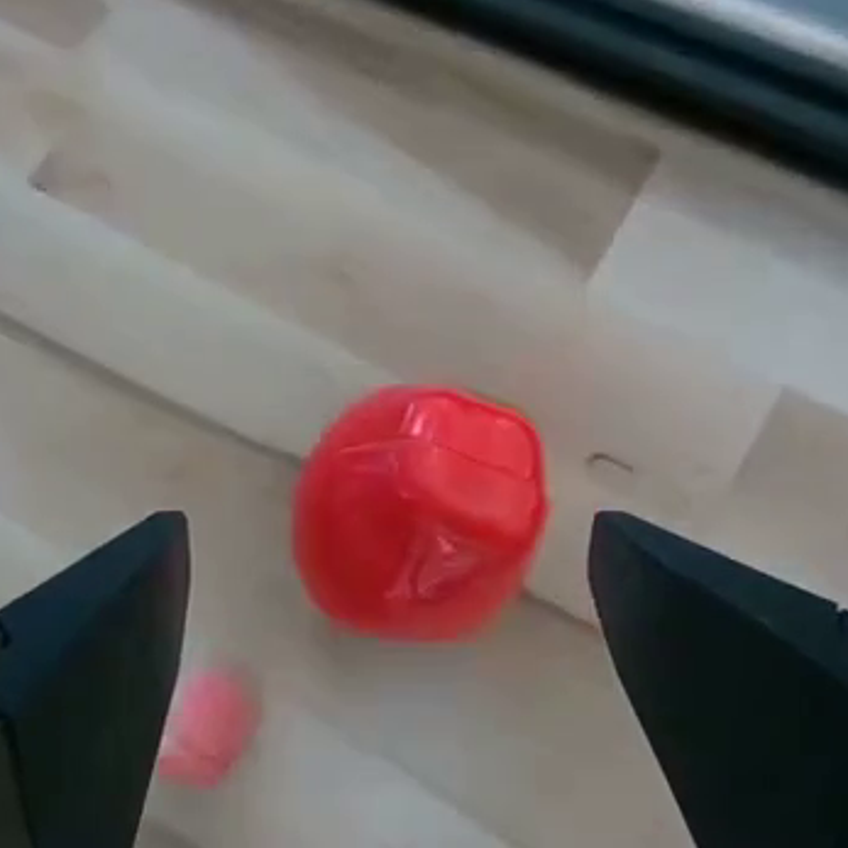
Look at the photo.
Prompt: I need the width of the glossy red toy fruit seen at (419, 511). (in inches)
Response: roughly 2.1 in

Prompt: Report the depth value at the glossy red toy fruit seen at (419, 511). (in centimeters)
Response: Its depth is about 16.0 cm.

